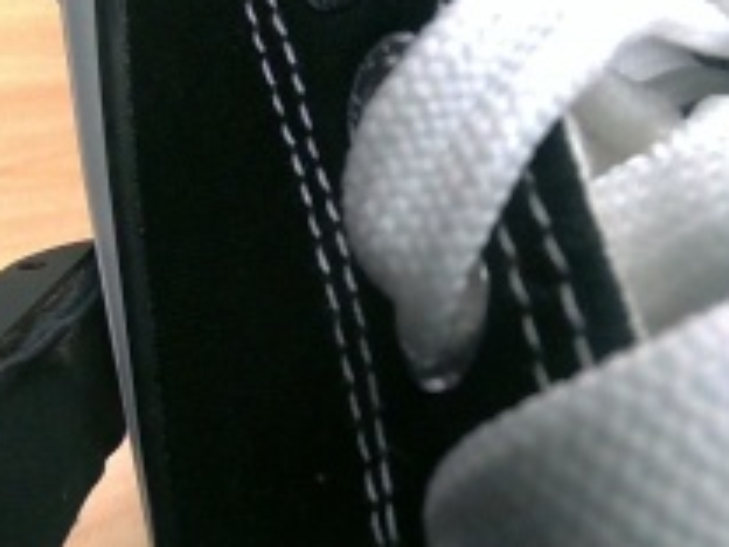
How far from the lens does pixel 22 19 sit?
0.357 m

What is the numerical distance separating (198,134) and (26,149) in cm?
29.0

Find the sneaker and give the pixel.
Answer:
(240, 310)

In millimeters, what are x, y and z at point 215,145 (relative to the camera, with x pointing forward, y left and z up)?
(76, 15, 13)

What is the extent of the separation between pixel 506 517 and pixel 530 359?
0.036 feet

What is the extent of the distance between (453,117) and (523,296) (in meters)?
0.014

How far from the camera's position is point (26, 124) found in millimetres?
337

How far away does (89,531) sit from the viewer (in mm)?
282

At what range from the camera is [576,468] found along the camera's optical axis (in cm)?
4.9

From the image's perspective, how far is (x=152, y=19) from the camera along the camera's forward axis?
75 millimetres

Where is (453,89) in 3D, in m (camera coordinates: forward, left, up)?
(0.057, -0.007, 0.014)

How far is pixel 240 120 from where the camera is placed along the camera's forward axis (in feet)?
0.246

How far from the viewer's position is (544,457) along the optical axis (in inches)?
1.98

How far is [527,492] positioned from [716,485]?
12 mm

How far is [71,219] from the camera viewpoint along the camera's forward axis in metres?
0.323
